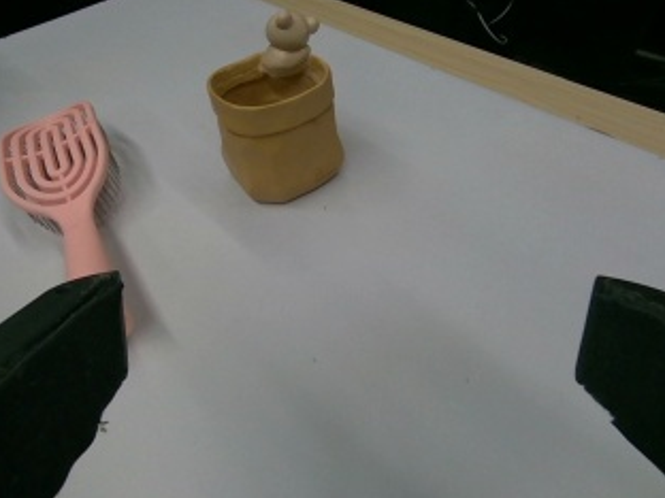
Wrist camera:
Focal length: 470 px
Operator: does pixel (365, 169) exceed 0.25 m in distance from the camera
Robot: yes
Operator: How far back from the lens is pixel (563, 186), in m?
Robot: 0.325
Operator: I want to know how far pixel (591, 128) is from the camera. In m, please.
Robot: 0.364
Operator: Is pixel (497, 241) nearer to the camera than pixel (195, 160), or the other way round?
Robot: pixel (497, 241)
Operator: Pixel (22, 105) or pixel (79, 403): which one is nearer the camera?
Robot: pixel (79, 403)
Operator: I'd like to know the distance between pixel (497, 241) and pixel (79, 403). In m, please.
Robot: 0.266
